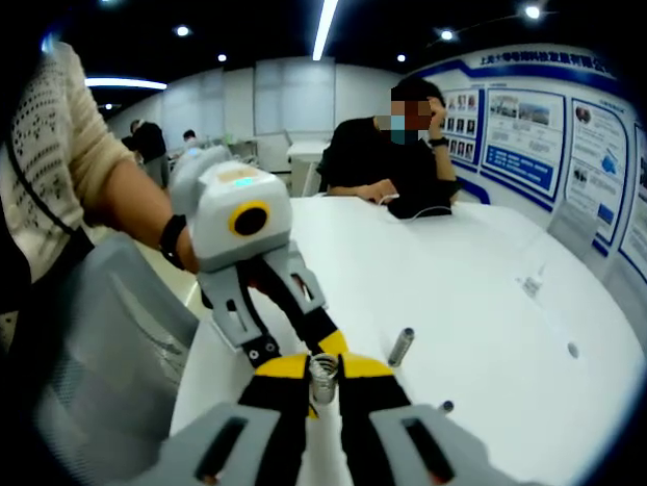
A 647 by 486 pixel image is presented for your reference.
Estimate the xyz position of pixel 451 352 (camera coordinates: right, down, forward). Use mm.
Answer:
(160, 134, 213)

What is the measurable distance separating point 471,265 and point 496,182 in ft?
7.903

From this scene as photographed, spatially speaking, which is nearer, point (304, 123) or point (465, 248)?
point (465, 248)

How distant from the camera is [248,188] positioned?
0.384 feet

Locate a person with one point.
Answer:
(405, 160)

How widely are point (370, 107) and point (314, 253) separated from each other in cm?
469.7

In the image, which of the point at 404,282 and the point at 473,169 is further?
the point at 473,169

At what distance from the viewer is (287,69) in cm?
343.6

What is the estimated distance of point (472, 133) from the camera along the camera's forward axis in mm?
2115

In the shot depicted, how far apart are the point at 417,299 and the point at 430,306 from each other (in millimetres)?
23

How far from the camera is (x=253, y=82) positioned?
137.39 inches

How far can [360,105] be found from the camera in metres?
3.927

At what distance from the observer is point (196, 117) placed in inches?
143.65

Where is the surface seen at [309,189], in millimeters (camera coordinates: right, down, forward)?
(-129, -488, 1974)

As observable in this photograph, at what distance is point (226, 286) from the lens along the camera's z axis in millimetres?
137

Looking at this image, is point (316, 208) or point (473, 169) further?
point (473, 169)

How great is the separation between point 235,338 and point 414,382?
189 mm

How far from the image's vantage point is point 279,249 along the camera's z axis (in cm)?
17.0

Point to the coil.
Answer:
[321,381]
